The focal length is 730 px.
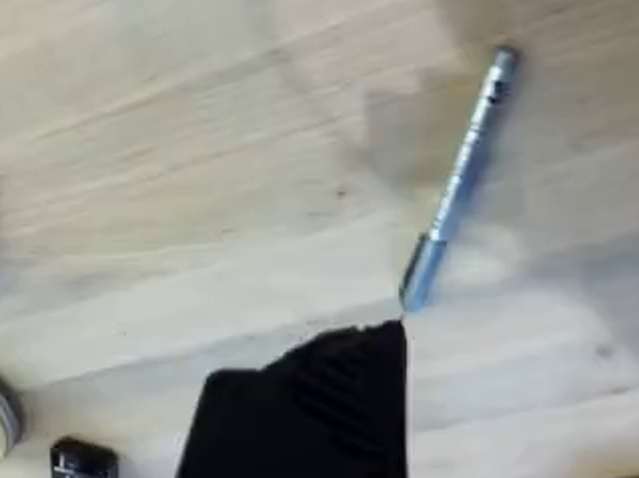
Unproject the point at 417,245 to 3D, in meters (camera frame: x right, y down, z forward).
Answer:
(0.051, 0.003, 0.371)

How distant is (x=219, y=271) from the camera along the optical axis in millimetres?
411

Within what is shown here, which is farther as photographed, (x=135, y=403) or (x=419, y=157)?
(x=135, y=403)

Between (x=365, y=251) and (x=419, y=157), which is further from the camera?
(x=365, y=251)

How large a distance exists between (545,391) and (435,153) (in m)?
0.15

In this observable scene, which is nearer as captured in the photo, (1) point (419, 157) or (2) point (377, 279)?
(1) point (419, 157)

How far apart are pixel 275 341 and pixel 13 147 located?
0.565 feet

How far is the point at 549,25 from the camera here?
0.32m

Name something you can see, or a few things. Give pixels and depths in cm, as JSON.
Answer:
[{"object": "pen", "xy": [457, 175], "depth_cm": 34.7}]

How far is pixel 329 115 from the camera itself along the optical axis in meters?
0.36

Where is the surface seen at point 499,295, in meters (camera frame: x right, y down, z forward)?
(0.094, 0.029, 0.373)

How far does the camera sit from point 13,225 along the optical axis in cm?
43.3

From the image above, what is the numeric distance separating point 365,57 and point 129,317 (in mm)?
208

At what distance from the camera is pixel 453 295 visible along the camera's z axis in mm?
380

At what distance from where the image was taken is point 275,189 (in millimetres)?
382

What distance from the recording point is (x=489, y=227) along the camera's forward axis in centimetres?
36.0

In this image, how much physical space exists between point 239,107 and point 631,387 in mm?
252

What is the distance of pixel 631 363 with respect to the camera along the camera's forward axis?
0.37m
